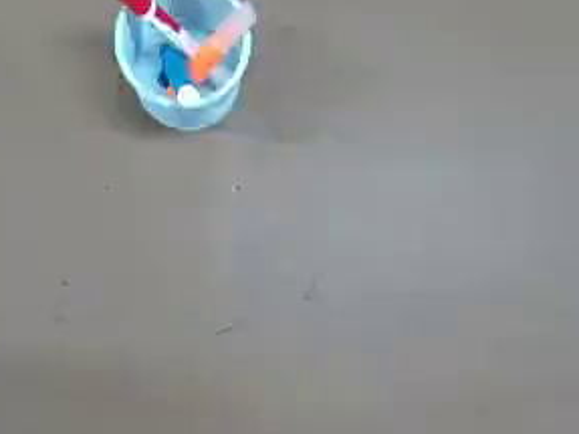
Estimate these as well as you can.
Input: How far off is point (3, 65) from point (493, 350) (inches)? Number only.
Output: 17.6
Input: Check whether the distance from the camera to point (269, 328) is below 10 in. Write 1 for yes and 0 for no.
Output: 0
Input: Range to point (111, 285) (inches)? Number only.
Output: 24.0
